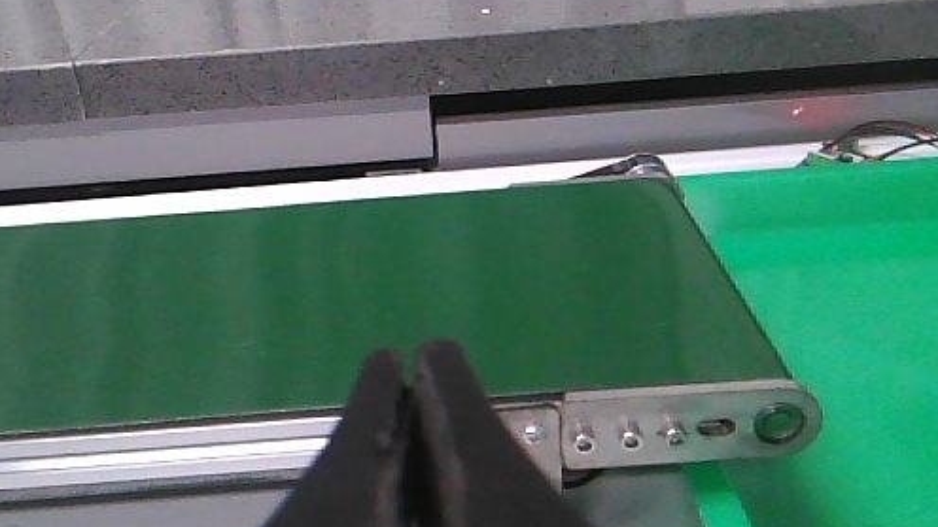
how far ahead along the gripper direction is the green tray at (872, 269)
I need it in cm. approx. 32.4 cm
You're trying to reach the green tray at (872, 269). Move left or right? right
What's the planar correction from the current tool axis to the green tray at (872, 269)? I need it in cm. right: 22.9 cm and down: 14.3 cm
